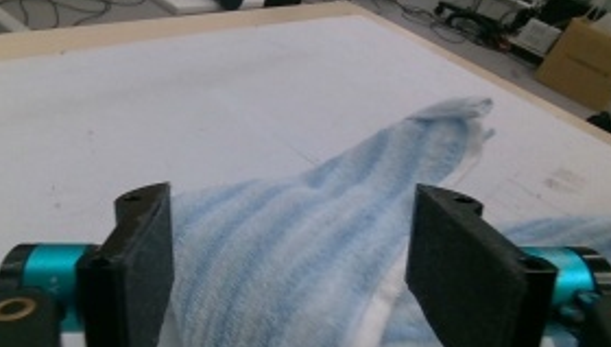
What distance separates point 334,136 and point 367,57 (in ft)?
0.597

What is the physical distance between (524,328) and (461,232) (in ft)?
0.061

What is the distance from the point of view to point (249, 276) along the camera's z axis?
5.65 inches

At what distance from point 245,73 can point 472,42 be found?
3.215 metres

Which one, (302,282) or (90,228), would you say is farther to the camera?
(90,228)

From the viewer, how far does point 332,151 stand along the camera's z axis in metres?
0.320

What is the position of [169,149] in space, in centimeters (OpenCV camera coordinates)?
(-7.8, -1.4, 26.5)

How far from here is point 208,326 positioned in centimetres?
14.9

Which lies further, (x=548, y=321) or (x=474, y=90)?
(x=474, y=90)

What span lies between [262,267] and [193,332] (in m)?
0.035

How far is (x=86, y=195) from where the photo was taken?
0.708 ft

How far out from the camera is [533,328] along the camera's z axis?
2.78 inches

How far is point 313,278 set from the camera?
0.142 m

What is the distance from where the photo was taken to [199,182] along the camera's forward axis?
0.250 metres

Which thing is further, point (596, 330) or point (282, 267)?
point (282, 267)

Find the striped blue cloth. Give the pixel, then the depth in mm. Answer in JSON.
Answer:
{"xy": [297, 297], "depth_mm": 131}

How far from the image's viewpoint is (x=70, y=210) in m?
0.204

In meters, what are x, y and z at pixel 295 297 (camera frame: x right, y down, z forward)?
(-0.003, 0.035, 0.131)
